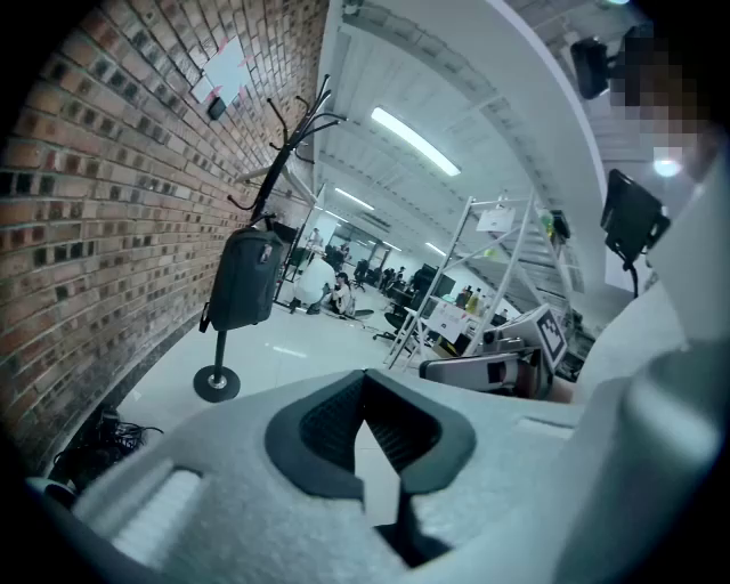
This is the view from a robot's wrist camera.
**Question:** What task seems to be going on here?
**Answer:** No clear task is visible; the gripper is empty and not touching any object.

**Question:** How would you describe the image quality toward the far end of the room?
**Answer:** Small, soft and lacking detail

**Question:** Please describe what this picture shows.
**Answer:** A fisheye view over a gripper shows a large indoor workspace with a brick wall, a coat stand with a dark backpack hanging on it, a metal ladder-like frame, and people and chairs in the background.

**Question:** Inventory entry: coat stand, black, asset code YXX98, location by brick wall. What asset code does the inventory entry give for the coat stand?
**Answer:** The asset code given for the coat stand is YXX98.

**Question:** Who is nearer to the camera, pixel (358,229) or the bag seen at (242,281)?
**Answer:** The nearer one is the bag seen at (242,281).

